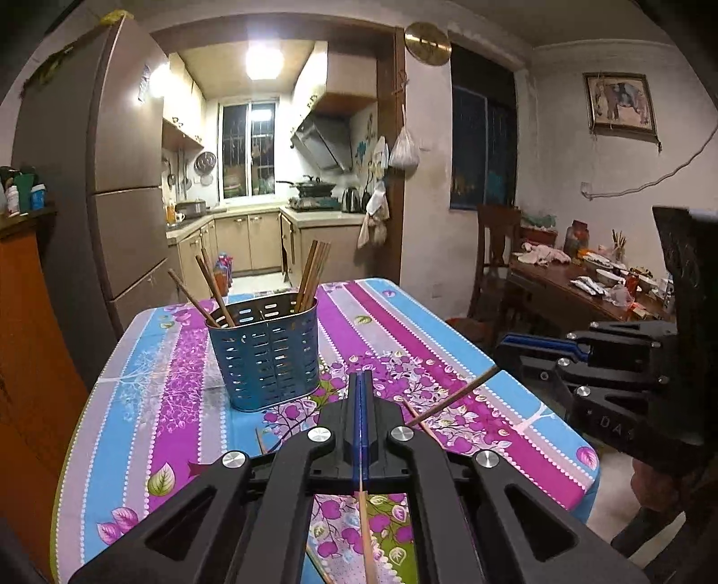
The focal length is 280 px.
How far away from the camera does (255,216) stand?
2.875 metres

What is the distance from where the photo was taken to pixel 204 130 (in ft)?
8.293

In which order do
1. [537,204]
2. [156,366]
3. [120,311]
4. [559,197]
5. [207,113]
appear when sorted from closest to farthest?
[156,366], [120,311], [559,197], [537,204], [207,113]

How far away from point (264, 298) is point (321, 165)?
263.9 centimetres

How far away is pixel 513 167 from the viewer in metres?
1.865

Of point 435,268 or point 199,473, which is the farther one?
point 435,268

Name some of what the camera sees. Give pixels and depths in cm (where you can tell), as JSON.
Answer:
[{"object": "fridge", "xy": [121, 180]}, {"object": "blue perforated metal holder", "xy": [265, 355], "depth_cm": 33.8}, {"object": "chopstick", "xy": [367, 530]}, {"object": "cluttered wooden table", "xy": [584, 288], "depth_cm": 77.5}]

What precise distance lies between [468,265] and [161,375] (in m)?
1.976

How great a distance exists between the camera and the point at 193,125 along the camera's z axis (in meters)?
2.005

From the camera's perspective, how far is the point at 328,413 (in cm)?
9.5

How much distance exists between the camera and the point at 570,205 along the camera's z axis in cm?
156.1

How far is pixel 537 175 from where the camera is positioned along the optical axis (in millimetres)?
1760

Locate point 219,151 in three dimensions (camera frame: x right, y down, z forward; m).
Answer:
(-1.771, -1.979, 2.812)

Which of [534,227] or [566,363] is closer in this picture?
[566,363]

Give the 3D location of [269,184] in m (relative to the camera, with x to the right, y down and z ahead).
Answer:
(-1.183, -1.609, 3.296)

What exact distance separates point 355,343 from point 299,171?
10.815ft

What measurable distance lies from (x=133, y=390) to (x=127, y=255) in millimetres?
643

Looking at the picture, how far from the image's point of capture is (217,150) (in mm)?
2776
